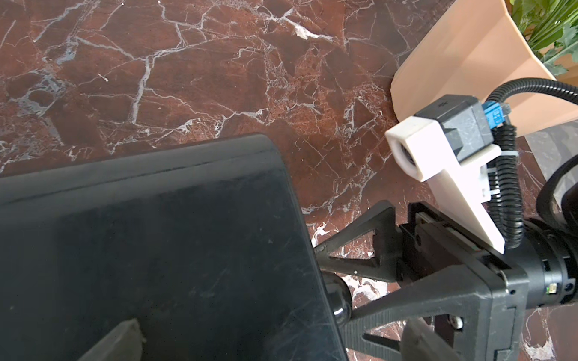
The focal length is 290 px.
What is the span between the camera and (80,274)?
0.095m

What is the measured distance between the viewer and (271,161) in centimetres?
13.9

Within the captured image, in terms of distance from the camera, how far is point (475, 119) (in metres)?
0.168

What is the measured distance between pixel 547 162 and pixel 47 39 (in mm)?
864

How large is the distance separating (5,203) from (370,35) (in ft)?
1.719

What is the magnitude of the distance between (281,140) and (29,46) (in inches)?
11.10

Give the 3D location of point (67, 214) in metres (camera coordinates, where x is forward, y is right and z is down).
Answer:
(0.098, -0.080, 0.012)

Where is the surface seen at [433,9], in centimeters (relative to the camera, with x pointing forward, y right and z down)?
(60.3, 29.4, -32.8)

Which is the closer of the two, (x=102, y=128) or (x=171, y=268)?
(x=171, y=268)

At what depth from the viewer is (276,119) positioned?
1.216ft

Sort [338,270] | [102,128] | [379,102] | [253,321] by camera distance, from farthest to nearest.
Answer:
[379,102] > [102,128] > [338,270] > [253,321]

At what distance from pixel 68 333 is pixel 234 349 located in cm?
5.7

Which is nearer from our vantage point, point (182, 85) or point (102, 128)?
point (102, 128)

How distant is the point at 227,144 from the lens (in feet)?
0.438

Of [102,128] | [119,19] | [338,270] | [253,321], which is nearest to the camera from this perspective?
[253,321]

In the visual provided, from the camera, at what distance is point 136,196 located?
109 millimetres

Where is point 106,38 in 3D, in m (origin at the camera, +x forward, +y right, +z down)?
(0.306, -0.205, -0.150)

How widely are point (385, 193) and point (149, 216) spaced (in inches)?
13.97

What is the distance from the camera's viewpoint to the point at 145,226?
10.8cm

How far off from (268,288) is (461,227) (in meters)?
0.145

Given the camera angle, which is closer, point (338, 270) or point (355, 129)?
point (338, 270)

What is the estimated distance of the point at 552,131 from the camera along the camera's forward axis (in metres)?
0.627

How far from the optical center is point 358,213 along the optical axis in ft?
1.259
